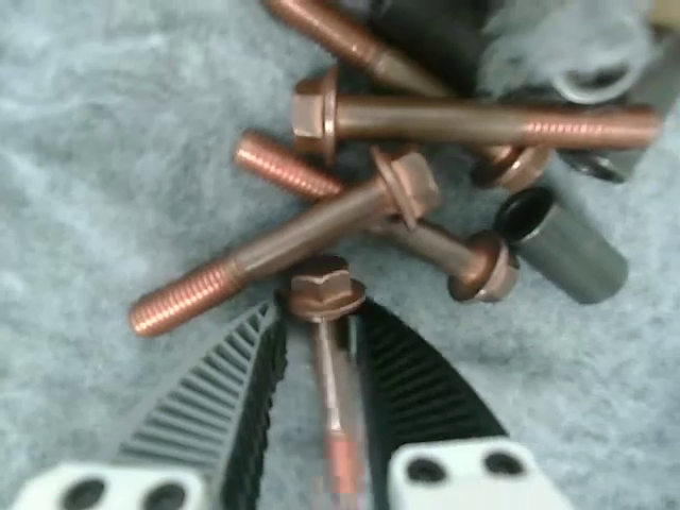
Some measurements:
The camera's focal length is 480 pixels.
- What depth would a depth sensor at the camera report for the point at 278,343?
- 0.111 m
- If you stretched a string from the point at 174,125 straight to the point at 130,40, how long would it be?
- 0.019 m
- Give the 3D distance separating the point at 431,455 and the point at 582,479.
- 0.109 m
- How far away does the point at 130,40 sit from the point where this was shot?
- 0.102 m
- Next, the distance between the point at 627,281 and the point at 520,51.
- 0.081 m
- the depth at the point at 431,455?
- 0.075 m
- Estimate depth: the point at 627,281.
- 0.141 m
